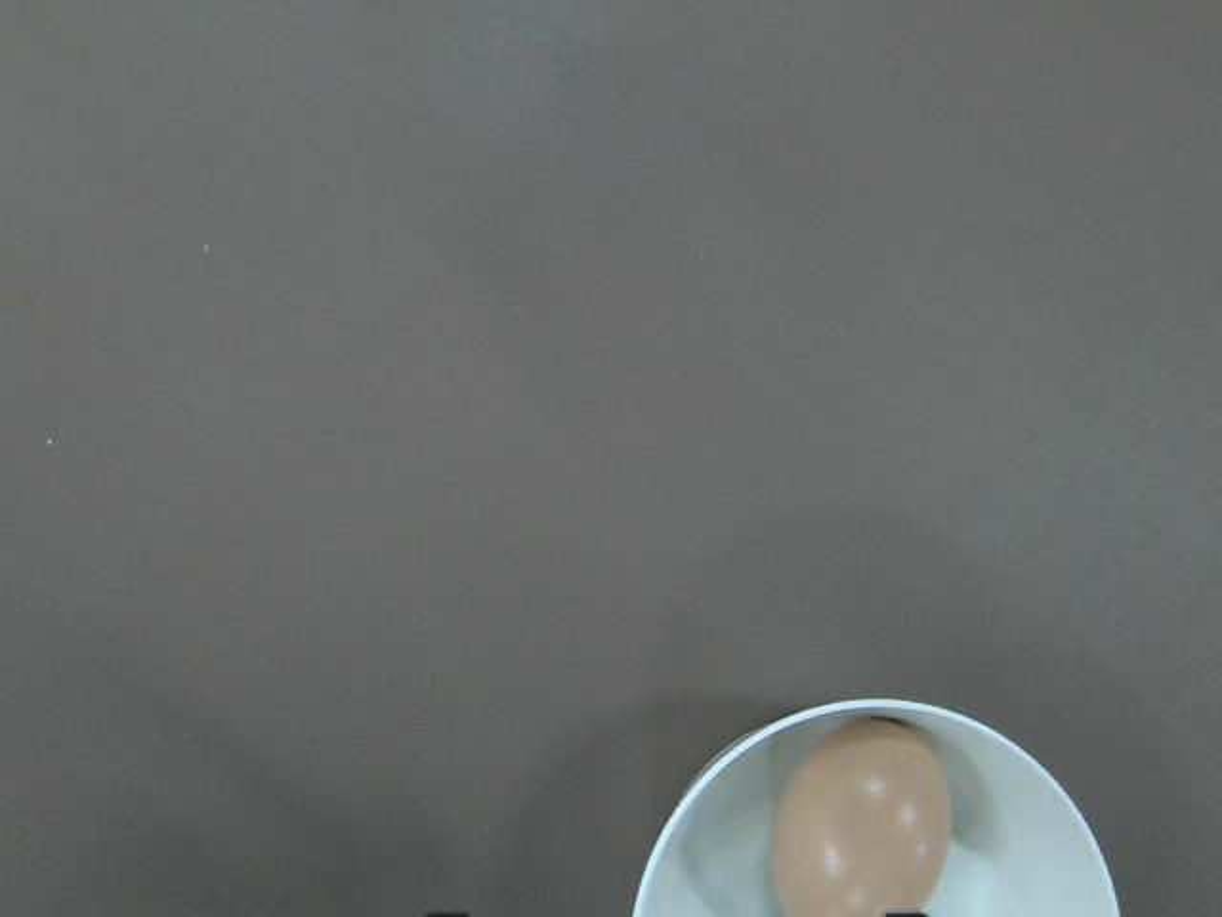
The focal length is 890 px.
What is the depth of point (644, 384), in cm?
26.7
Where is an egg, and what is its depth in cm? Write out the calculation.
Location: (863, 810)
Edges: (774, 817), (949, 817)
Span in the image = 949 - 774 = 175 px
Actual span: about 4.4 cm
Distance = focal length * actual span / span in the image = 890 * 4.4 / 175 = 22.4 cm
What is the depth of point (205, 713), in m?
0.249
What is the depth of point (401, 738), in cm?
25.2
